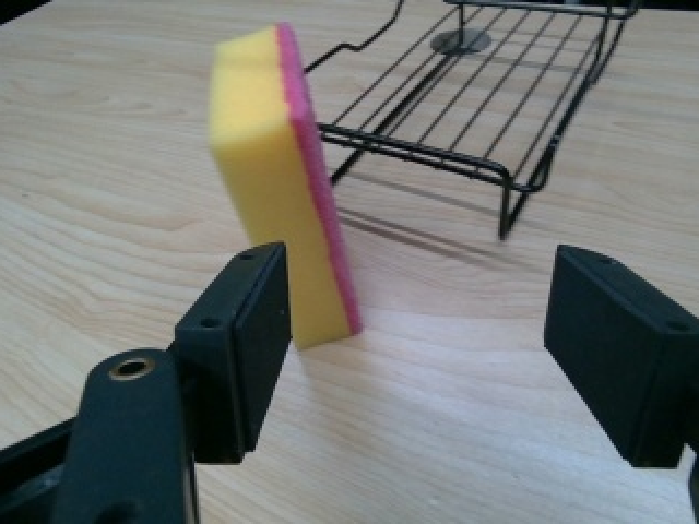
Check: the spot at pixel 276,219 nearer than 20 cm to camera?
Yes
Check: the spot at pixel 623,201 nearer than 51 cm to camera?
Yes
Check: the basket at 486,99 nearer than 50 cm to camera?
Yes
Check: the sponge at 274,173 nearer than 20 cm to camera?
Yes
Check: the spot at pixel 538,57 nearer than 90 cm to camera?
Yes
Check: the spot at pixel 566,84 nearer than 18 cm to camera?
No
